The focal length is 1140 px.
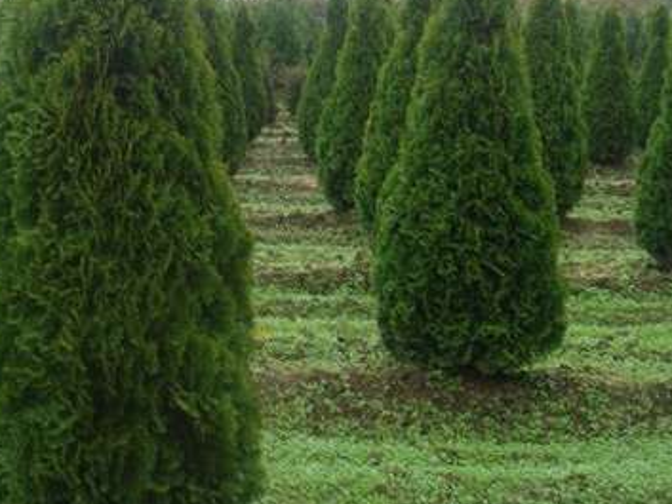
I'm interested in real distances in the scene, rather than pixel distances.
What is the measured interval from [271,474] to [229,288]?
2.98 metres

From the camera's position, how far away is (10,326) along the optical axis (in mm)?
4836

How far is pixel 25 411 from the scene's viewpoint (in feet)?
15.7

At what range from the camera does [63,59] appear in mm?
4856

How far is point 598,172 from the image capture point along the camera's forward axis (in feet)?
88.8

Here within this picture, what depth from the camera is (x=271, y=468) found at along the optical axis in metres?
8.07

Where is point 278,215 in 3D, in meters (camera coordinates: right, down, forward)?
(-1.02, -0.65, 20.41)

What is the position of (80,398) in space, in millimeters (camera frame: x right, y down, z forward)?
(-1080, 622, 4799)

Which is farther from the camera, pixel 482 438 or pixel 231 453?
pixel 482 438

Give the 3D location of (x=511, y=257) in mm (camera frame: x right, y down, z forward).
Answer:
(1532, 45, 10236)

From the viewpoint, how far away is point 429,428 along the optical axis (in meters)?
9.65

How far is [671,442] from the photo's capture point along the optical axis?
31.5 ft

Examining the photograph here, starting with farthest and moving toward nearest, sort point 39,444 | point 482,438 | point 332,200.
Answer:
point 332,200, point 482,438, point 39,444

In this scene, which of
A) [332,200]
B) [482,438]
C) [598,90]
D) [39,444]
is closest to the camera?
[39,444]

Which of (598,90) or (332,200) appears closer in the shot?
(332,200)

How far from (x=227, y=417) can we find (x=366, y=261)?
1101 cm

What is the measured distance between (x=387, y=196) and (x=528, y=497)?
3.82 metres

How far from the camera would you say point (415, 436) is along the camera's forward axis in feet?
30.8

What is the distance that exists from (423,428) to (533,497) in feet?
6.29

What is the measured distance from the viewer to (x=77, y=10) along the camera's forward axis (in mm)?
4903

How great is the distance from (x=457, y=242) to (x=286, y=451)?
8.87ft

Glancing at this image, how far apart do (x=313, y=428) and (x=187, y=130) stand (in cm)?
482

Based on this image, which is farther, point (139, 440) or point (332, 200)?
point (332, 200)
